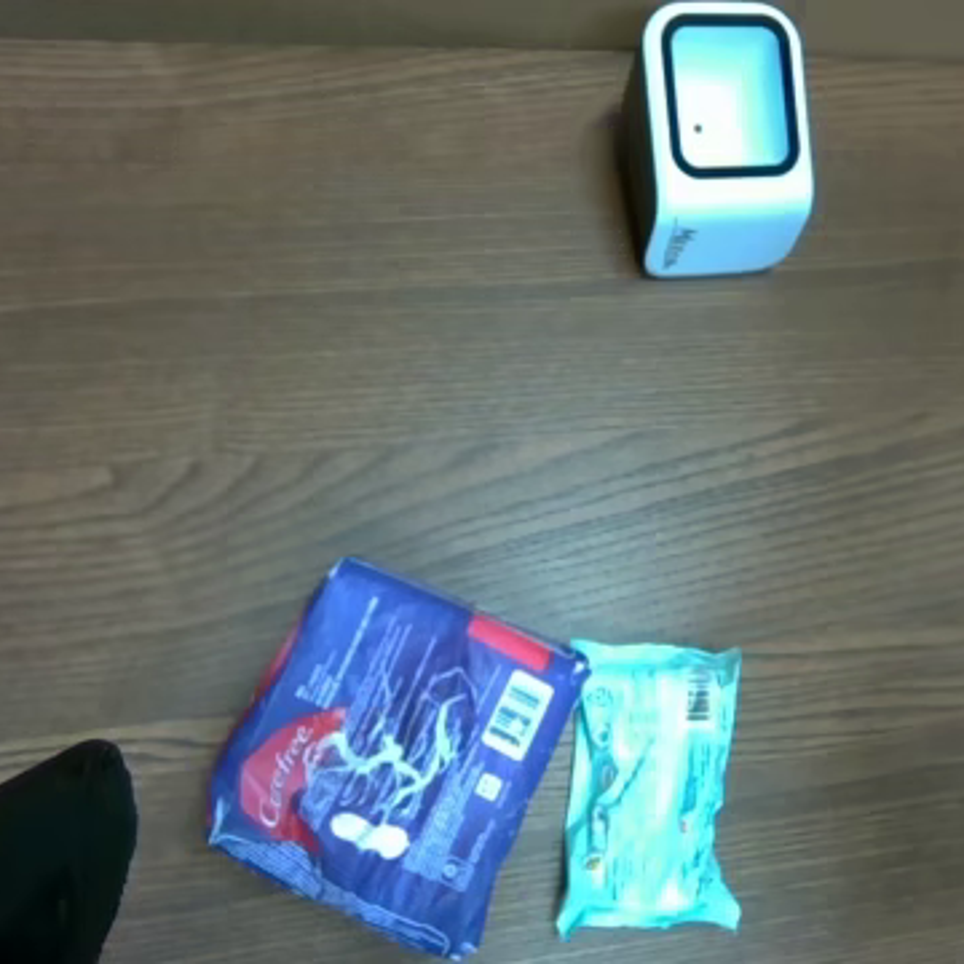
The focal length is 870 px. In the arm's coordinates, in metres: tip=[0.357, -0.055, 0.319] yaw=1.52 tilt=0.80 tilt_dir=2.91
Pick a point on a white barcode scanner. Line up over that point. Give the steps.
White barcode scanner: pixel (716, 97)
Spot straight below the gripper: (442, 782)
Gap right in the image ≈ 0.119 m
Gap up in the image ≈ 0.336 m
Image right, in the arm's axes = (cos(yaw), sin(yaw)) = (cos(1.52), sin(1.52)) = (0.051, 0.999)
Image up, in the arm's axes = (-sin(yaw), cos(yaw)) = (-0.999, 0.051)
Move = gap right × image right + gap up × image up = 0.119 × (0.051, 0.999) + 0.336 × (-0.999, 0.051) = (-0.330, 0.136) m
Target = tip + move = (0.357, -0.055) + (-0.330, 0.136) = (0.027, 0.081) m
Distance to move = √((-0.330)² + 0.136²) = 0.357 m
Lined up before the move (within 0.02 m)? 0.357 ≥ 0.02, so no
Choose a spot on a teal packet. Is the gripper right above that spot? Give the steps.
Teal packet: pixel (657, 713)
Spot straight below the gripper: (442, 782)
Gap right in the image ≈ 0.098 m
Gap up in the image ≈ 0.031 m
Image right, in the arm's axes = (cos(yaw), sin(yaw)) = (cos(1.52), sin(1.52)) = (0.051, 0.999)
Image up, in the arm's axes = (-sin(yaw), cos(yaw)) = (-0.999, 0.051)
Move = gap right × image right + gap up × image up = 0.098 × (0.051, 0.999) + 0.031 × (-0.999, 0.051) = (-0.026, 0.099) m
Target = tip + move = (0.357, -0.055) + (-0.026, 0.099) = (0.331, 0.044) m
Distance to move = √((-0.026)² + 0.099²) = 0.102 m
Lined up (within 0.02 m)? 0.102 ≥ 0.02, so no
